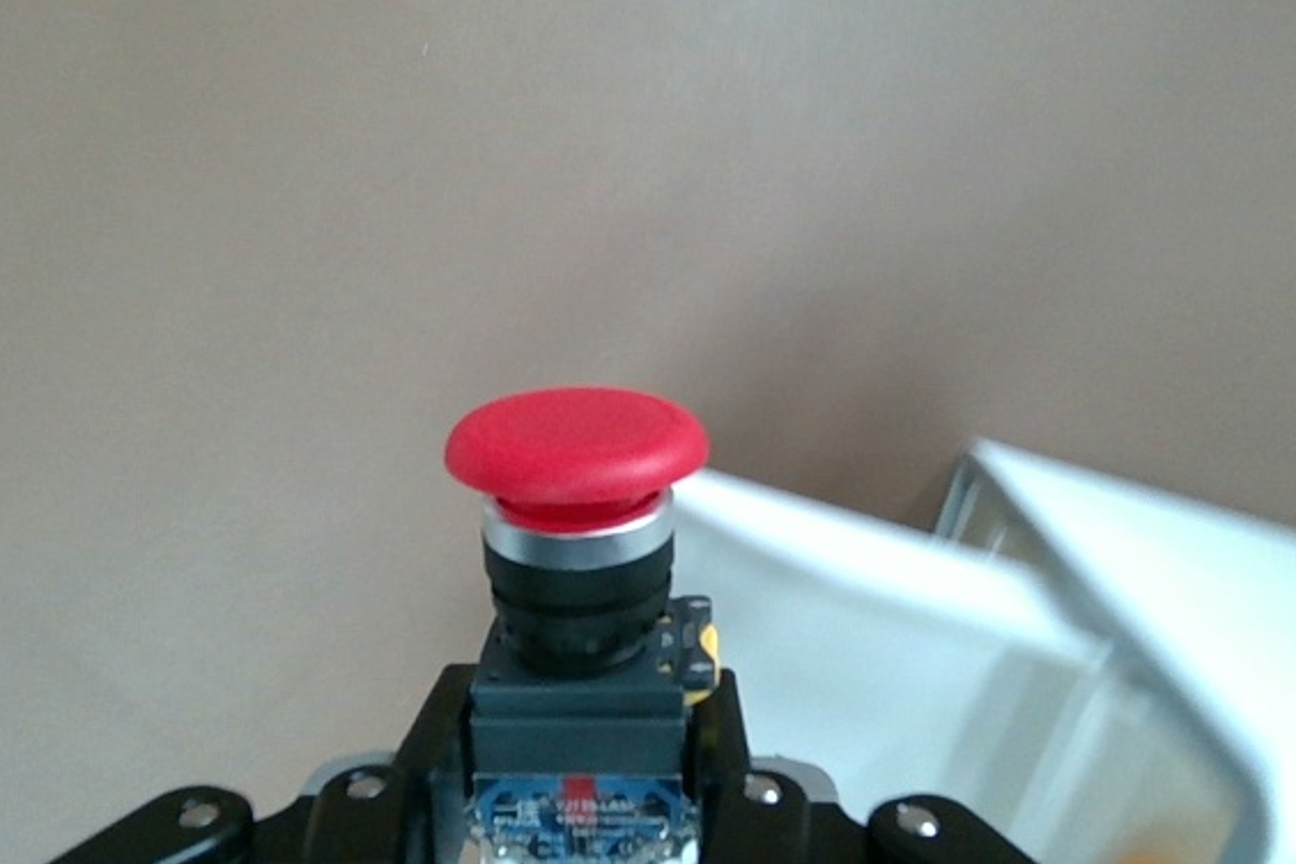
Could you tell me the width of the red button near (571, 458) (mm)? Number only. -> 38
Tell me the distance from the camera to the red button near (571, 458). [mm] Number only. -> 126
